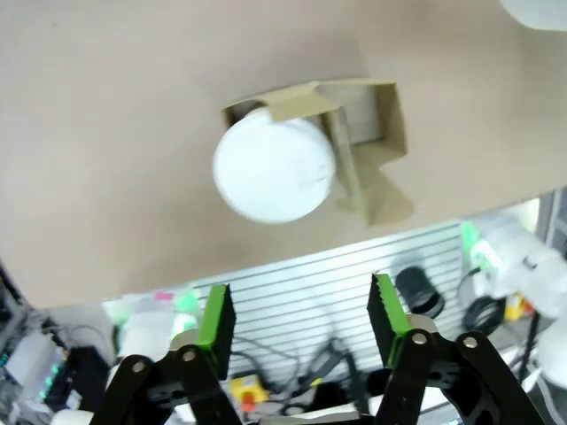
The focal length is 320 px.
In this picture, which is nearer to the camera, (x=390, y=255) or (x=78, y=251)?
(x=78, y=251)

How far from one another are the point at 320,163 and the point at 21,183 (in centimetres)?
47.8

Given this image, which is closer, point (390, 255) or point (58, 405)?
point (390, 255)

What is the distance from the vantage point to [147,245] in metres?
0.452

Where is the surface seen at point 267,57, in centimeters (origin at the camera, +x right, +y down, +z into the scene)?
(-1.9, -19.1, 35.4)

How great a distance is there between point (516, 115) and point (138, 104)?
549mm

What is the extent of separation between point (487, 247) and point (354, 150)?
423 millimetres

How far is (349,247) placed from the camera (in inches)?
25.04

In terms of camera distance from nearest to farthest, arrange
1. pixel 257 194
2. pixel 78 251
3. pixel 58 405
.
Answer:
pixel 257 194, pixel 78 251, pixel 58 405

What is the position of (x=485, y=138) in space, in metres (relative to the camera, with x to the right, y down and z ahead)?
(0.304, -0.118, 0.406)

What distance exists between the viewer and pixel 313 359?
0.770 meters

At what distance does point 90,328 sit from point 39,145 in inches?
69.91

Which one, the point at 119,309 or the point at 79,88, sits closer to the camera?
the point at 79,88

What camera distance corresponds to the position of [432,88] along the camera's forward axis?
0.375 m

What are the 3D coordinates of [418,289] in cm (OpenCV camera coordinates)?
(27.7, 14.9, 60.8)

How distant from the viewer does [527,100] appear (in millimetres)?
380

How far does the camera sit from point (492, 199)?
17.69 inches

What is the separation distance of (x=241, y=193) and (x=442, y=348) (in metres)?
0.184

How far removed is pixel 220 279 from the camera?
64.8 cm

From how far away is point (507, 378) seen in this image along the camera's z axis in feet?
0.229

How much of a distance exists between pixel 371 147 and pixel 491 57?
9.32 inches

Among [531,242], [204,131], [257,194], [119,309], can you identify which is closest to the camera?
[257,194]

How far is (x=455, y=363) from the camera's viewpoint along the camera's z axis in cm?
8.5
